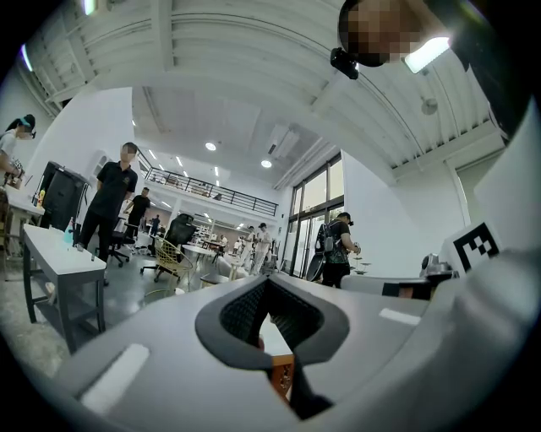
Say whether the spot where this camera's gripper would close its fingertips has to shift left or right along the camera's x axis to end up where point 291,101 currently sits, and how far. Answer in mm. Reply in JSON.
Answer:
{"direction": "right", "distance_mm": 266}

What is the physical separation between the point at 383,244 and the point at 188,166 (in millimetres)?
8606

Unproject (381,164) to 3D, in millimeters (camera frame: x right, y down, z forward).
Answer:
(1834, -760, 1539)

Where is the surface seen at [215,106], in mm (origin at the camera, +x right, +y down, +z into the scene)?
(-1941, -4072, 3847)

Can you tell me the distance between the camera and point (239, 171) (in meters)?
6.818

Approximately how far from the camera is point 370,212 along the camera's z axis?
2.133 metres

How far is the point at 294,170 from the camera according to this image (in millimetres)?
5772

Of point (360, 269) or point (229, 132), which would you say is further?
point (229, 132)

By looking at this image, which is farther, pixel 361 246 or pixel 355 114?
pixel 361 246

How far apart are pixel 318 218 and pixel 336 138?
10.537ft

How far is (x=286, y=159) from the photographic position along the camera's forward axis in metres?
5.986

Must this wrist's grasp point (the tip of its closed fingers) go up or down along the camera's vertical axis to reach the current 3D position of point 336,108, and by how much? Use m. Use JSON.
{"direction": "up", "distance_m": 1.334}

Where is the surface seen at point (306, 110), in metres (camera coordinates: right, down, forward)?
(0.446, -1.126, 1.150)

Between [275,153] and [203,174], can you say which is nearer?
[275,153]

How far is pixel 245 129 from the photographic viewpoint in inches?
190.03

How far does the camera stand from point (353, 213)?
8.280 feet

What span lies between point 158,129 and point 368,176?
29.822 feet

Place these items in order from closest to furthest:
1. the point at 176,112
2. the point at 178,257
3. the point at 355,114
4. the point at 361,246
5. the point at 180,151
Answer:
the point at 355,114 → the point at 178,257 → the point at 361,246 → the point at 176,112 → the point at 180,151

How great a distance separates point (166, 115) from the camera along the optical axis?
4.067 m

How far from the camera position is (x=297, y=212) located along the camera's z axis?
5721 millimetres

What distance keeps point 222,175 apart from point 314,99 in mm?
6607

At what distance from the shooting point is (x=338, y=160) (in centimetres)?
390.0

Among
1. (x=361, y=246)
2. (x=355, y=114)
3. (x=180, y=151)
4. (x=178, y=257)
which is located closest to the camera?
(x=355, y=114)

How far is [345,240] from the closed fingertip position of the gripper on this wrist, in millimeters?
1727

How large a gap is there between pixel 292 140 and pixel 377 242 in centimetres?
448.1

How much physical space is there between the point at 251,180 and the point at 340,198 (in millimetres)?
5065

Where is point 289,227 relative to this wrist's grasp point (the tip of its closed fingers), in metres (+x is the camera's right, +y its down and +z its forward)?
(1.119, 0.654, 5.902)
